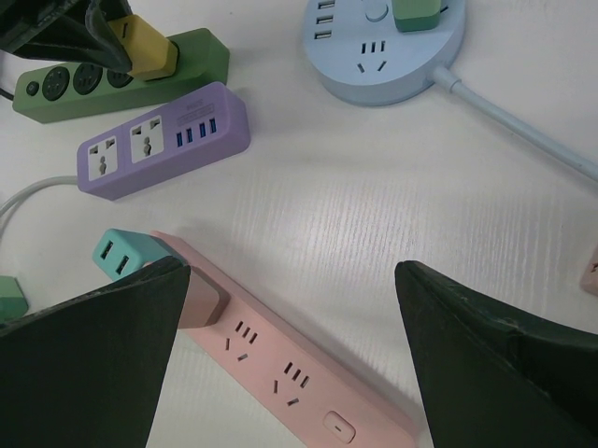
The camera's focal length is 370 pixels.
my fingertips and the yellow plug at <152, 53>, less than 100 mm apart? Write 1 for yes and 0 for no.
0
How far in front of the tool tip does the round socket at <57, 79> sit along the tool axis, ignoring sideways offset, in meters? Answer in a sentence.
Along where the gripper points, the separation between its tips and the round socket at <57, 79> is 0.255 m.
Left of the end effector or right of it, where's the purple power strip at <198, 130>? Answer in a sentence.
The purple power strip at <198, 130> lies to the gripper's left.
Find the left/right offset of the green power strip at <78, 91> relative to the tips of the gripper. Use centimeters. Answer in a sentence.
Measured sideways from the fingers, the position of the green power strip at <78, 91> is 20.5 cm to the left.
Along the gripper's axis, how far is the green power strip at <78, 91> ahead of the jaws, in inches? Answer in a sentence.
The approach depth from the fingertips to the green power strip at <78, 91> is about 9.2 in.
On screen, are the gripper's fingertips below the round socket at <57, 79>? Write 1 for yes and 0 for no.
1.
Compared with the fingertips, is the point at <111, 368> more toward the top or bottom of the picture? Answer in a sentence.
The point at <111, 368> is nearer the bottom of the picture than the fingertips.
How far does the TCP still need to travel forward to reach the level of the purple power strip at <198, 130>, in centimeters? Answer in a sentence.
The purple power strip at <198, 130> lies ahead of the gripper tips, along the gripper axis, by 15.0 cm.
